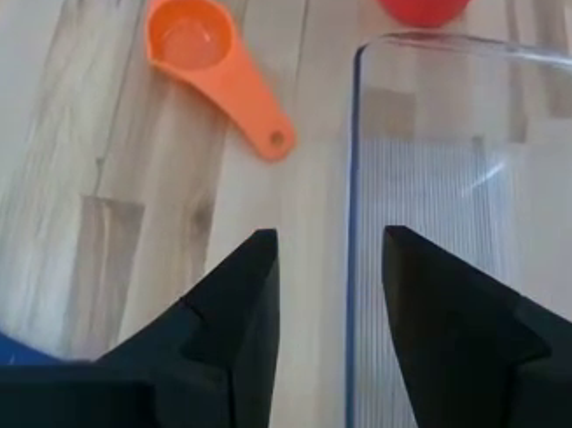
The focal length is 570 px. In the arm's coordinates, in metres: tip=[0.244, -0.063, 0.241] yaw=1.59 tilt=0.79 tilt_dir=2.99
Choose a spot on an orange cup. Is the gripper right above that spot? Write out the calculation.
Orange cup: pixel (212, 62)
Going straight down, the gripper lands at: (225, 358)
Offset right in the picture ≈ -0.017 m
Offset up in the picture ≈ 0.190 m
Picture right, in the arm's axes = (cos(yaw), sin(yaw)) = (cos(1.59), sin(1.59)) = (-0.019, 1.000)
Picture up, in the arm's axes = (-sin(yaw), cos(yaw)) = (-1.000, -0.019)
Move = offset right * picture right + offset up * picture up = -0.017 * (-0.019, 1.000) + 0.190 * (-1.000, -0.019) = (-0.190, -0.021) m
New position = tip + move = (0.244, -0.063) + (-0.190, -0.021) = (0.054, -0.084) m
Length of the move = sqrt((-0.190)^2 + (-0.021)^2) = 0.191 m
Lined up (within 0.02 m)? 0.191 >= 0.02, so no
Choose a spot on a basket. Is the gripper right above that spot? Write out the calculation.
Basket: pixel (483, 219)
Going straight down, the gripper lands at: (225, 358)
Offset right in the picture ≈ 0.176 m
Offset up in the picture ≈ 0.093 m
Picture right, in the arm's axes = (cos(yaw), sin(yaw)) = (cos(1.59), sin(1.59)) = (-0.019, 1.000)
Picture up, in the arm's axes = (-sin(yaw), cos(yaw)) = (-1.000, -0.019)
Move = offset right * picture right + offset up * picture up = 0.176 * (-0.019, 1.000) + 0.093 * (-1.000, -0.019) = (-0.096, 0.174) m
New position = tip + move = (0.244, -0.063) + (-0.096, 0.174) = (0.148, 0.111) m
Length of the move = sqrt((-0.096)^2 + 0.174^2) = 0.199 m
Lined up (within 0.02 m)? 0.199 >= 0.02, so no
